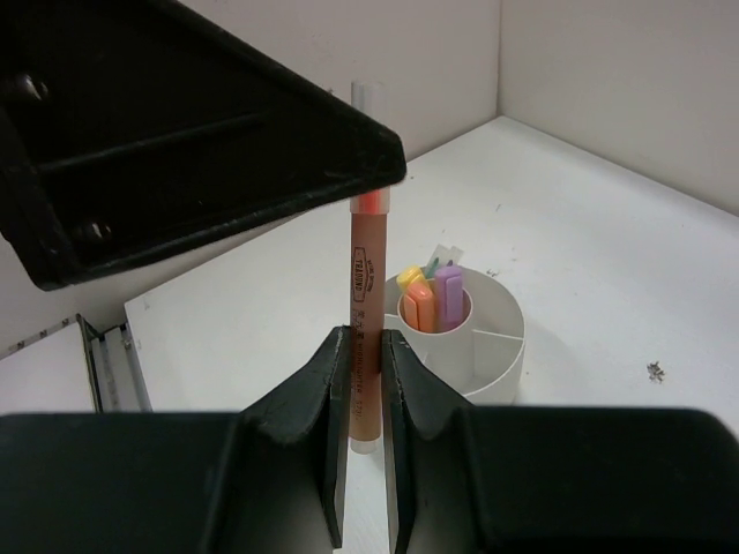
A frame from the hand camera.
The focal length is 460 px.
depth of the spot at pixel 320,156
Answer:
4.3 in
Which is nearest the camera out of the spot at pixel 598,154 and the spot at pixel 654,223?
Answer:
the spot at pixel 654,223
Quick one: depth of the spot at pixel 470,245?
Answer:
23.3 in
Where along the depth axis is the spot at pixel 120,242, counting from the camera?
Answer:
4.0 in
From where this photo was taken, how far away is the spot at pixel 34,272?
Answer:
3.6 in
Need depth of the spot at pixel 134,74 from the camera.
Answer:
3.7 in
